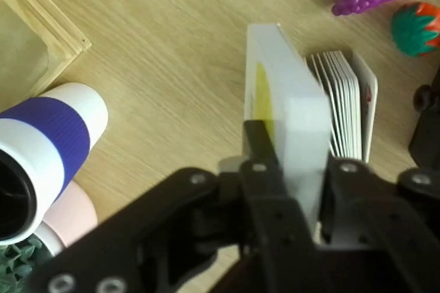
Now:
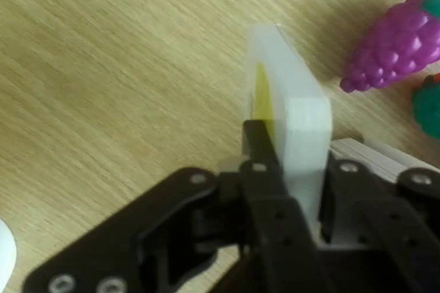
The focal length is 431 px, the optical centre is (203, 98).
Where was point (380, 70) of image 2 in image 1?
[357, 0]
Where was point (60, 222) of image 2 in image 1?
[134, 98]
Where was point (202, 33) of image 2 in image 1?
out of view
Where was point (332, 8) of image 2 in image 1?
out of view
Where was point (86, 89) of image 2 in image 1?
[149, 9]
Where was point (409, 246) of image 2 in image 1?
on the gripper
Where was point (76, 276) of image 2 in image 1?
on the gripper
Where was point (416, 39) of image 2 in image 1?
out of view
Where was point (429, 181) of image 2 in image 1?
on the gripper
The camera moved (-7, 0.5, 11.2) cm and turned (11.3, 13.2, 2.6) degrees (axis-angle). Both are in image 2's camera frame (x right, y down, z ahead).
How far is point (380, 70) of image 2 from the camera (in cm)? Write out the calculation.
Same point in image 1: (357, 0)
Lens distortion: small
Corrected for the turn = (357, 0) rotated by (-11.3, -13.2, -2.6) degrees = (247, 85)
Shift in x = 247 - 380 = -133 px
Pixels from centre = 247 - 203 = 44 px
Depth = (focal length * move right - pixels from centre * move ahead) / shift = (431 * (-7) - 44 * 11.2) / (-133) = (-3017 - 492.8) / (-133) = -3509.8 / (-133) = 26.4 cm
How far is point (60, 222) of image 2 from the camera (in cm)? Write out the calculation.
Same point in image 1: (134, 98)
Lens distortion: small
Corrected for the turn = (134, 98) rotated by (-11.3, -13.2, -2.6) degrees = (25, 193)
Shift in x = 25 - 60 = -35 px
Pixels from centre = 25 - 203 = -178 px
Depth = (focal length * move right - pixels from centre * move ahead) / shift = (431 * (-7) - (-178) * 11.2) / (-35) = (-3017 - (-1993.6)) / (-35) = -1023.4 / (-35) = 29.2 cm
